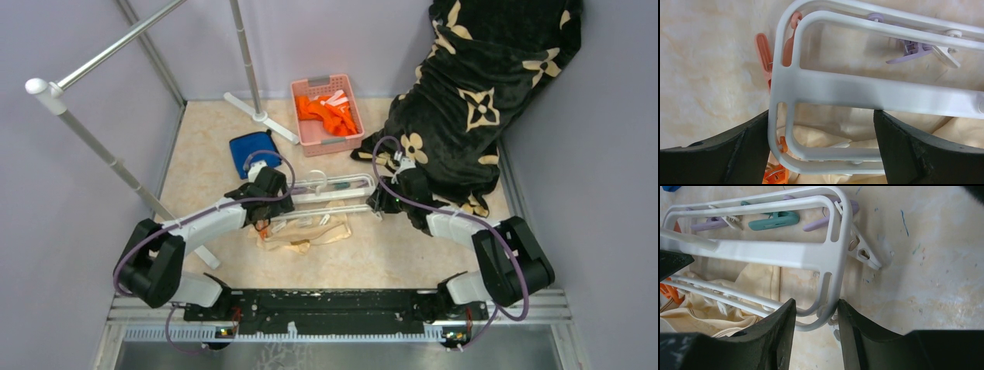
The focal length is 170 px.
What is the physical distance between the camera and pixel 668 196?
1.193 ft

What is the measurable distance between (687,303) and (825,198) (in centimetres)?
28.6

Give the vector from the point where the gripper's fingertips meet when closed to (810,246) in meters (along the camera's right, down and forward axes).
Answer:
(-0.007, -0.051, 0.009)

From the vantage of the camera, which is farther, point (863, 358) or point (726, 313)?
point (726, 313)

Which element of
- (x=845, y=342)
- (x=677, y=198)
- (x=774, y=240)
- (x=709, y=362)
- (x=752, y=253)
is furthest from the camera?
(x=677, y=198)

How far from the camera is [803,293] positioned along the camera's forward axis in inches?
7.97

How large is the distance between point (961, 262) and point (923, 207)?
0.054 metres

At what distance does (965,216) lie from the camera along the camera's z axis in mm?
126

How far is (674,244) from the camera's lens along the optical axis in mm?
258

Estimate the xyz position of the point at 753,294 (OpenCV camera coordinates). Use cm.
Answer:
(-8.6, 1.9, 20.6)

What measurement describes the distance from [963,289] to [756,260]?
0.201 m

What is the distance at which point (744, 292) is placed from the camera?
0.213 m

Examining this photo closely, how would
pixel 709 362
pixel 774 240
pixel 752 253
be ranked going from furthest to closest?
1. pixel 774 240
2. pixel 752 253
3. pixel 709 362

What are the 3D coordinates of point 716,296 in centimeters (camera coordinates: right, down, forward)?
(-15.0, 2.4, 23.1)

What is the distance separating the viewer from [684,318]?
260 millimetres

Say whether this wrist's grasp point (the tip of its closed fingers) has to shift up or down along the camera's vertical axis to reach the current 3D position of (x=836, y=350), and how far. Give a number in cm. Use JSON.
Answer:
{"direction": "down", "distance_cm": 5.9}

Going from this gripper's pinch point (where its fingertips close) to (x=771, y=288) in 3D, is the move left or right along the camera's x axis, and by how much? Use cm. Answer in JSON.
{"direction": "left", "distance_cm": 6.4}

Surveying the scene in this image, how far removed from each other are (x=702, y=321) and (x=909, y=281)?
287 mm

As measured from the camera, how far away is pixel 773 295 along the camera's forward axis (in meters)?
0.217

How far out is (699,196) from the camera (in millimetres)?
306

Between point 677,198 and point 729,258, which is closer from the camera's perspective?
point 729,258

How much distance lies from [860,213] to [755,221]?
0.136 m

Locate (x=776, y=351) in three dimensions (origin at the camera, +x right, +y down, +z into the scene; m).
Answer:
(-0.023, 0.035, 0.080)

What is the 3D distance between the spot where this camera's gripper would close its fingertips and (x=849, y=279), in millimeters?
45

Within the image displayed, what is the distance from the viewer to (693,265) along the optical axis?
32.6 centimetres

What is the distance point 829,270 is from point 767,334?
0.083m

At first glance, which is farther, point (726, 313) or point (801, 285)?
point (726, 313)
